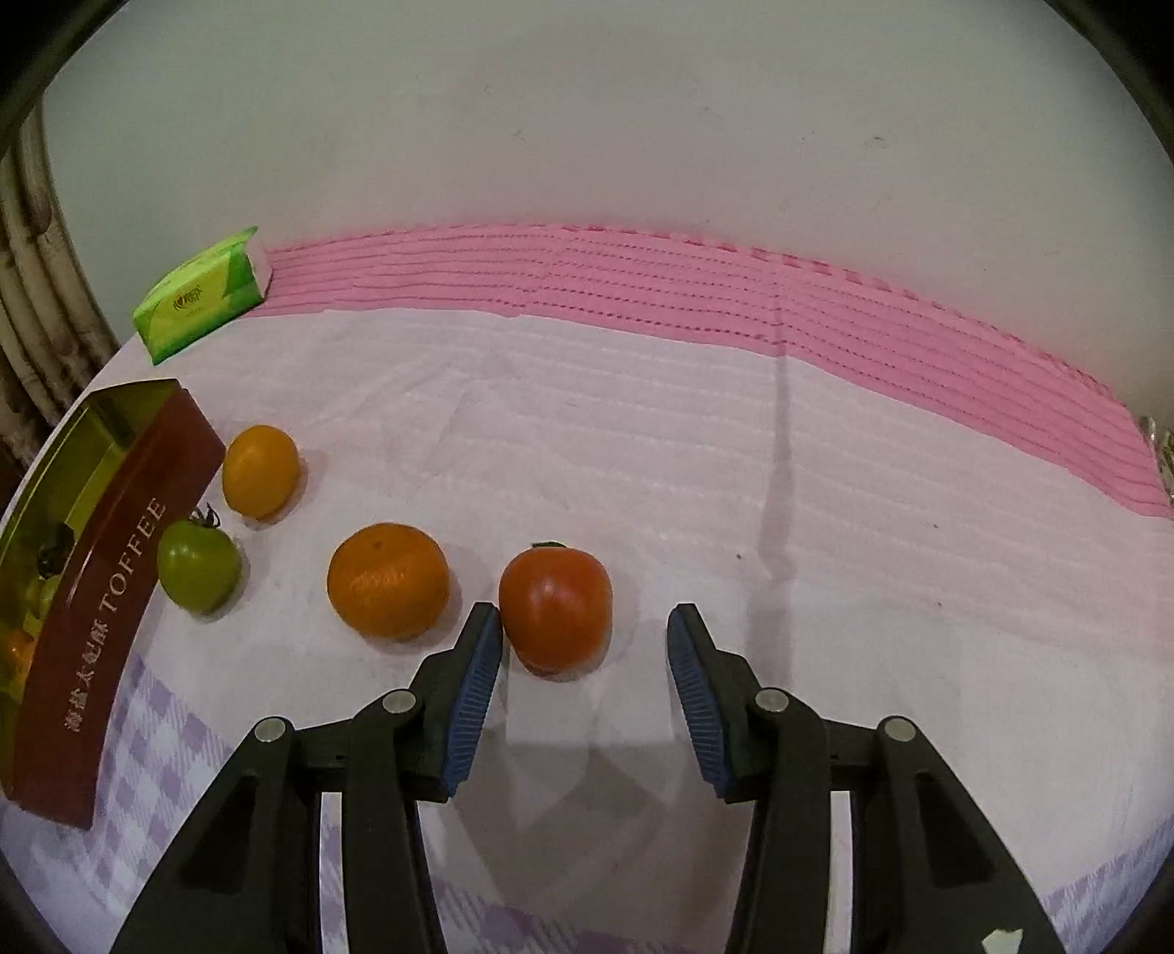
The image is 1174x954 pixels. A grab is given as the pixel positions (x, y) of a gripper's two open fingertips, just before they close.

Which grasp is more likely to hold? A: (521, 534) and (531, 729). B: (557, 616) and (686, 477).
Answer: A

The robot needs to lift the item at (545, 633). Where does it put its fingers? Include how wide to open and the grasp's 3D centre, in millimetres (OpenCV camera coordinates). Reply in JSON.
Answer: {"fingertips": [[471, 639], [649, 601]], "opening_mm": 53, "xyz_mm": [-6, 35, 126]}

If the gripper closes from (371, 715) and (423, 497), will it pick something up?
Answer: Yes

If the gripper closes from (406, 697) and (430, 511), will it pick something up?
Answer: Yes

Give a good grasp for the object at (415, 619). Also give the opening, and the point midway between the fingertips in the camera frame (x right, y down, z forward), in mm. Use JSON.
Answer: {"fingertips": [[333, 658], [468, 534]], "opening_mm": 60, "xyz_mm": [-57, 31, 131]}

